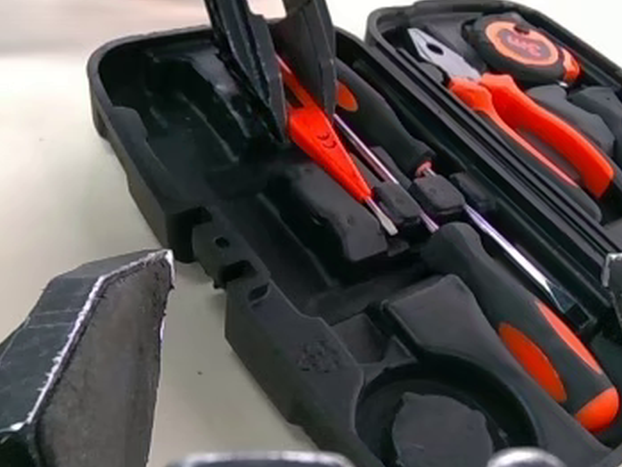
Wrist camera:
Looking through the camera, the surface at (141, 220) is about 26.6cm away.
Seen from the camera, the surface at (245, 343) lies at a depth of 21.9cm.
Taking depth into account, the surface at (524, 268) and the surface at (141, 220) are 14.7cm apart.
The range from the camera to the surface at (544, 264) is 27.4cm.
